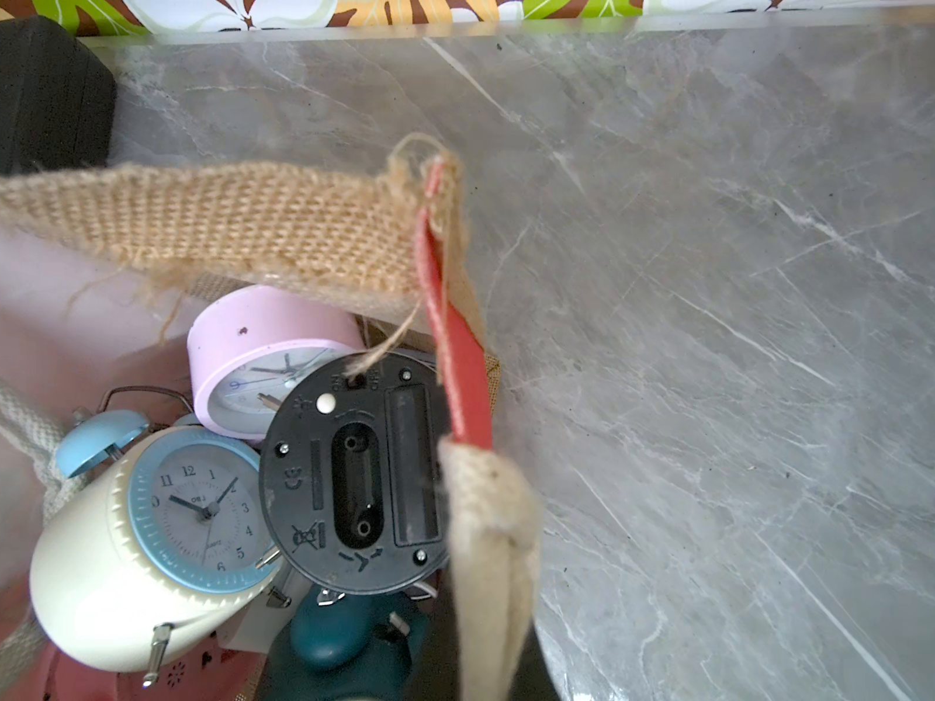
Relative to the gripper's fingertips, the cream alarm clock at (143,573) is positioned 11.5 centimetres to the left, 4.1 centimetres down and 2.8 centimetres forward.
